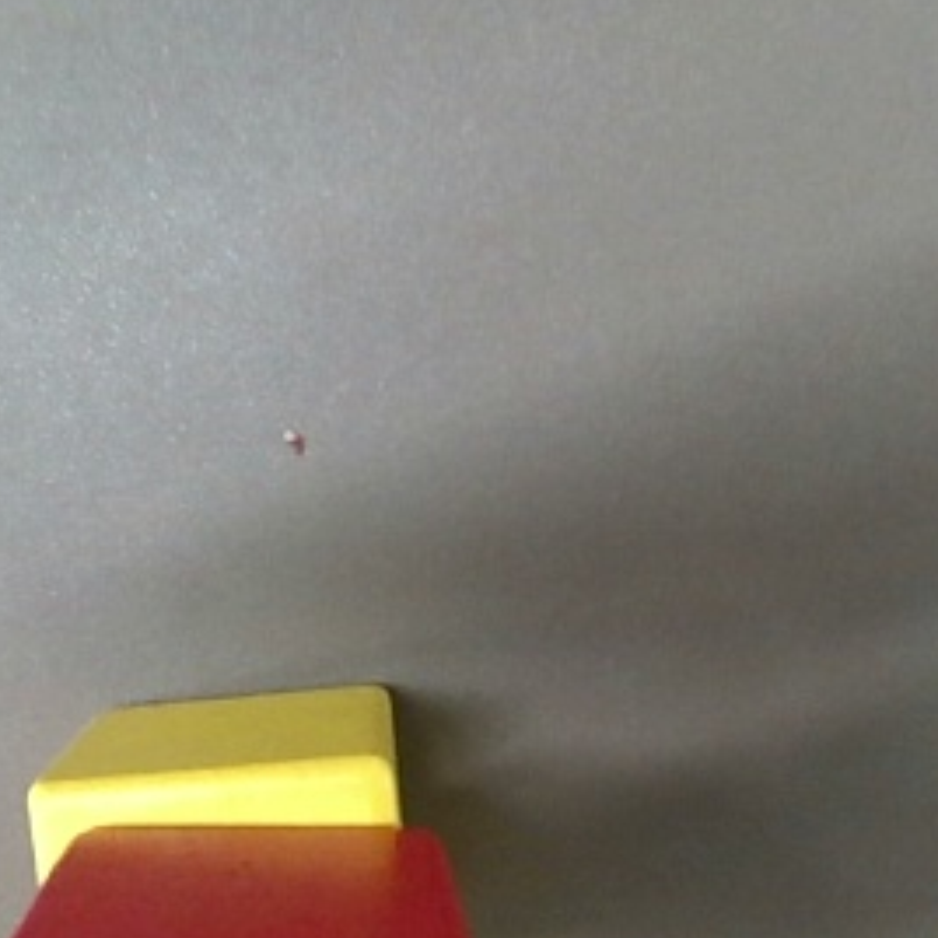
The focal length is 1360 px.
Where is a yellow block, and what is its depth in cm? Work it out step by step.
Location: (302, 757)
Opposite edges: (29, 802), (392, 745)
Apparent size = √((392 - 29)² + (802 - 745)²) = 367 px
Physical size ≈ 5.1 cm
Depth = focal length × physical size / apparent size = 1360 × 5.1 / 367 = 18.9 cm
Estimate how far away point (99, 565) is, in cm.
22.4
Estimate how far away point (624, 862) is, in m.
0.228
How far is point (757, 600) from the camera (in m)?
0.220
